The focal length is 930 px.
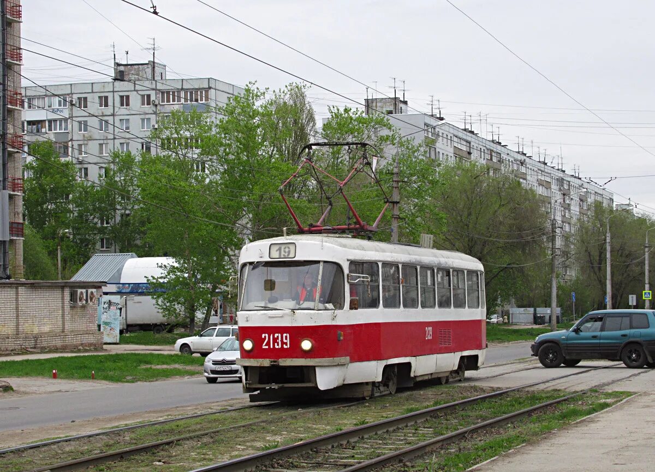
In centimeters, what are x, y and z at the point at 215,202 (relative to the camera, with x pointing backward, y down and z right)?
(-4816, -170, -576)

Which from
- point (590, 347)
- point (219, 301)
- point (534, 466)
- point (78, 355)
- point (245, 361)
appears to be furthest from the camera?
point (219, 301)

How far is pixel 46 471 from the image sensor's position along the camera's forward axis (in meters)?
9.22

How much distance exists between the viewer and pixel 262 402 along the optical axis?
17781mm

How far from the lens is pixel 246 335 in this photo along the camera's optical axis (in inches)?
634

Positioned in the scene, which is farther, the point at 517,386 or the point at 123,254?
the point at 123,254

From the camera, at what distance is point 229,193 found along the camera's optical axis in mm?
48281

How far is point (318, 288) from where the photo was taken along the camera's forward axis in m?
15.9

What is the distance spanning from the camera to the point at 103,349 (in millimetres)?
40375

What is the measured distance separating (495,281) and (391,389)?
44.4 metres

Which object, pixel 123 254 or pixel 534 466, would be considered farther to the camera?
pixel 123 254

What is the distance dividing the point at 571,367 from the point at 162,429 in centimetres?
1714

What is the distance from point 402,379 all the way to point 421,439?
23.9ft

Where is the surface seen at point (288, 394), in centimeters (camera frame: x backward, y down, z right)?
(-1684, 285, -70)

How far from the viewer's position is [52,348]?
37125 millimetres

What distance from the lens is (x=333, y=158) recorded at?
5600cm

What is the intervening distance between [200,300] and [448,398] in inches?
1228

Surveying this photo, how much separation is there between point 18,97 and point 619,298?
48.7 meters

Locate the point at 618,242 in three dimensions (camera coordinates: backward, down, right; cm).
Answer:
(-7450, 50, 2323)

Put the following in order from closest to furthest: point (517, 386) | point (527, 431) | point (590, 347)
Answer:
point (527, 431), point (517, 386), point (590, 347)

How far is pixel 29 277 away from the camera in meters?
74.8

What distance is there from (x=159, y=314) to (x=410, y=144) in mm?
19190

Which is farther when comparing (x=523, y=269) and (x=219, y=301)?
(x=523, y=269)
